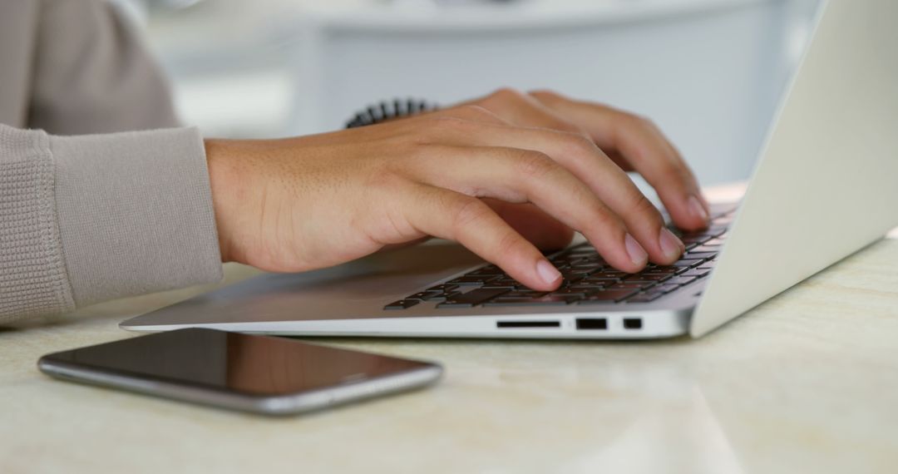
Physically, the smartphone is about 0.134m in length.
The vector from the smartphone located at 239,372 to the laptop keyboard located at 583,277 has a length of 0.183m.
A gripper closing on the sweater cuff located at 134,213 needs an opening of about 0.074m.
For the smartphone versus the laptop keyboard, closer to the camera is the smartphone.
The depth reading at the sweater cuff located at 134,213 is 0.657m.
